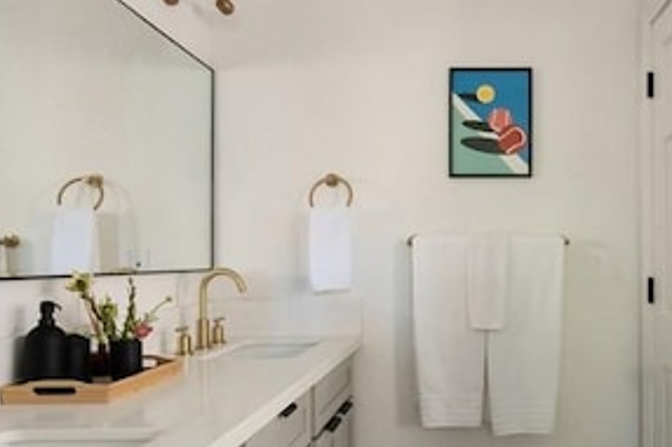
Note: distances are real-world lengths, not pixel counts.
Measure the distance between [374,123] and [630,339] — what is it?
51.7 inches

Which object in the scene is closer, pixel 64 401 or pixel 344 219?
pixel 64 401

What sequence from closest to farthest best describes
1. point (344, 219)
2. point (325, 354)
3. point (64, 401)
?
point (64, 401)
point (325, 354)
point (344, 219)

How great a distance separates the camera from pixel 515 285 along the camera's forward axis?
2.14 metres

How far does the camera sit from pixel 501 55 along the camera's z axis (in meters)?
2.29

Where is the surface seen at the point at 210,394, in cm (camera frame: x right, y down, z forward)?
(-26, 39, 143)

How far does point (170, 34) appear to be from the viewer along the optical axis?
228cm

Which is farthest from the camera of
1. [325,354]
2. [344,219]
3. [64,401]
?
[344,219]

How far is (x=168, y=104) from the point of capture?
221 cm

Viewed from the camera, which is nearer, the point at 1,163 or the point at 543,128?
the point at 1,163

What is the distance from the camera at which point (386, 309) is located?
234 centimetres

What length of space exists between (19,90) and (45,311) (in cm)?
50

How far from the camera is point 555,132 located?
222cm

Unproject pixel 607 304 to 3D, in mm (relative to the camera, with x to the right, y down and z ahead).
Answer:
(1062, 316, 2143)

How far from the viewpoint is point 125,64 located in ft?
6.56

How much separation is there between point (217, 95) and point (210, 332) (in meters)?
0.93

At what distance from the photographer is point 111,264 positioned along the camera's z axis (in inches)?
73.6

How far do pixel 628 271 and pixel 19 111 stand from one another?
1.95 m

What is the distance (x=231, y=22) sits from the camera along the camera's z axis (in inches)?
101

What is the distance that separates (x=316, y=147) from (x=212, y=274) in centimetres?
62

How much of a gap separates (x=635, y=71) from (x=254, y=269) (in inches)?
66.1

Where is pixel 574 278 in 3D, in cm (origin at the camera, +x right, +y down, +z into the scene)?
(94, 22, 218)

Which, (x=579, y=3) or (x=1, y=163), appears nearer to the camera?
(x=1, y=163)
